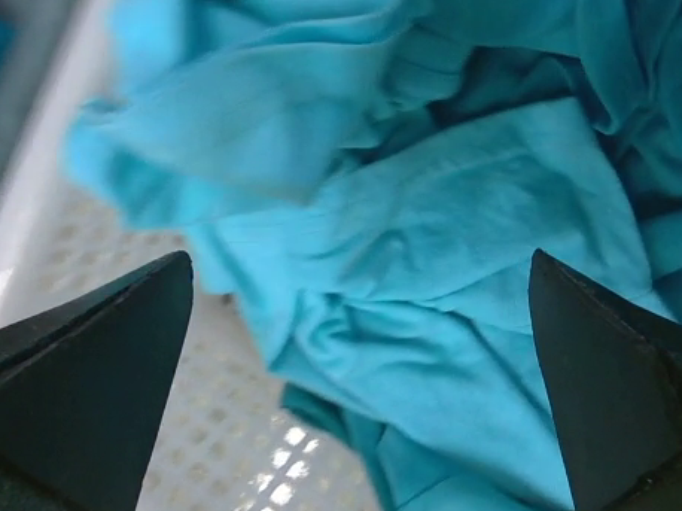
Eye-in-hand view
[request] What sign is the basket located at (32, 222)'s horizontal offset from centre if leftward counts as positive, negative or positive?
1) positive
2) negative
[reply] 1) positive
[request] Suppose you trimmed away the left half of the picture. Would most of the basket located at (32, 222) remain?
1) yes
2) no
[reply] 2) no
